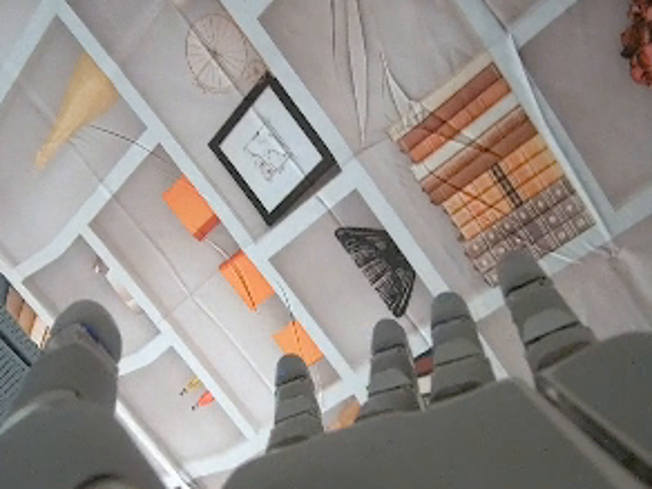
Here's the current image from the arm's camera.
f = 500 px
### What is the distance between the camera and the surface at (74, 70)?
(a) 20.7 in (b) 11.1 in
(a)

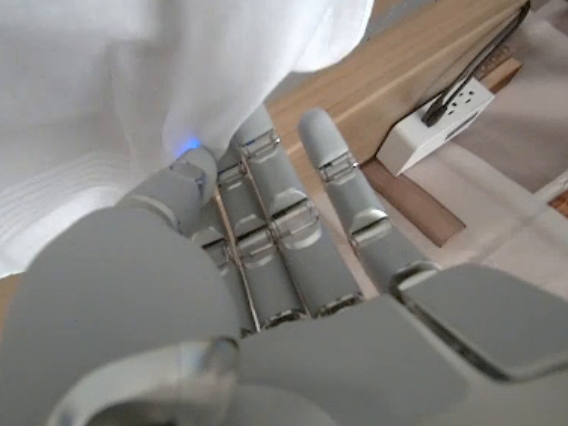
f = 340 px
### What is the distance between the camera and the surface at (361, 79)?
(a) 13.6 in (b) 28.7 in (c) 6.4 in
(a)

